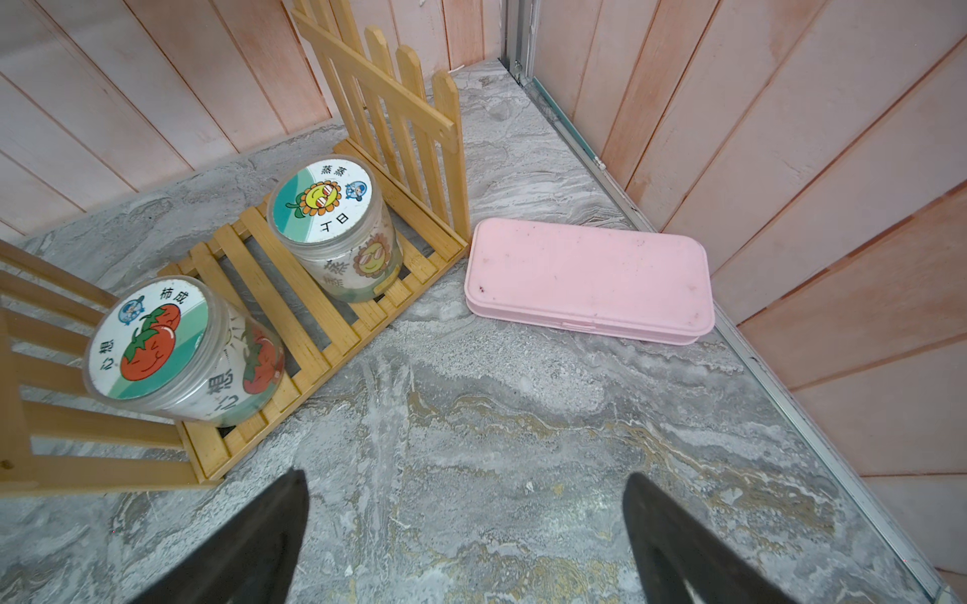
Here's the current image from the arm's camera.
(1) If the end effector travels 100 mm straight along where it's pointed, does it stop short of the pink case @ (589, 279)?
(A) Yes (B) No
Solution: A
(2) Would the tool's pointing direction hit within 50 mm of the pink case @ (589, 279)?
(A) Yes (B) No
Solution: B
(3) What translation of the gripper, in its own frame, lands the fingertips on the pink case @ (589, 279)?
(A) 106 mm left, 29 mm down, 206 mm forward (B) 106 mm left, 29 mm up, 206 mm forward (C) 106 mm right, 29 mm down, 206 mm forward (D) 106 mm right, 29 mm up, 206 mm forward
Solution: C
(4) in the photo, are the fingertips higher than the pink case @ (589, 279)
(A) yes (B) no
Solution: B
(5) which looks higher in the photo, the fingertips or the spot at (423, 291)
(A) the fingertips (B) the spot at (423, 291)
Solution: B
